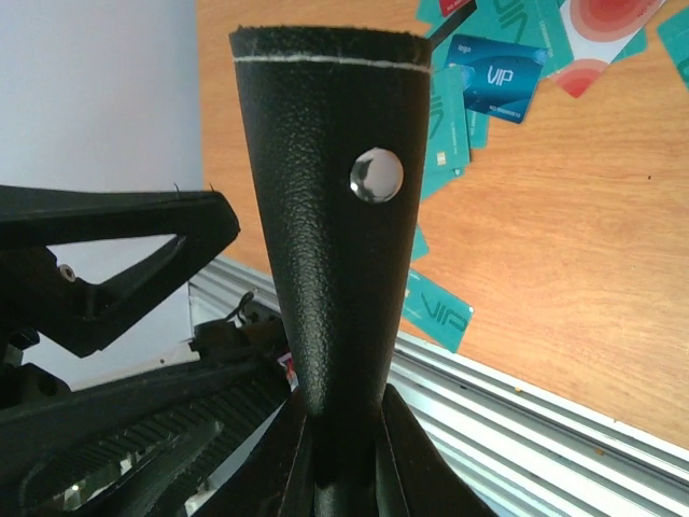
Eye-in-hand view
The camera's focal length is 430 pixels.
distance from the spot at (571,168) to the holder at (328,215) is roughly 31.0 cm
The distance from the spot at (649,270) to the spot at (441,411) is 23.2 cm.
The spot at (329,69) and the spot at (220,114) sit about 67.4 cm from each other.
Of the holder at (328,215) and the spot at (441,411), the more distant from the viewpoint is the spot at (441,411).
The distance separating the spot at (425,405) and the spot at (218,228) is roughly 37.6 cm.
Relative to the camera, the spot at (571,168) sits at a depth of 30.6 cm.
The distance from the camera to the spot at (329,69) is 4.6 cm.
